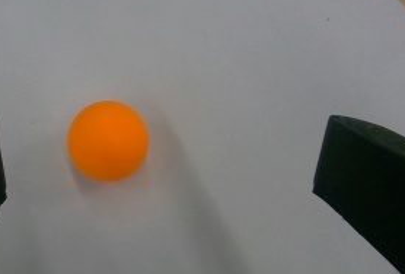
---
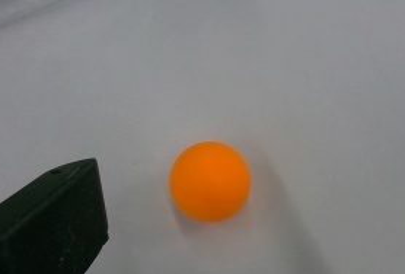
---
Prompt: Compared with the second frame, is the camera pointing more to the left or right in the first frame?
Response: right

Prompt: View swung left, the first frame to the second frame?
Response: yes

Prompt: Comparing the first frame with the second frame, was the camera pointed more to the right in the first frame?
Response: yes

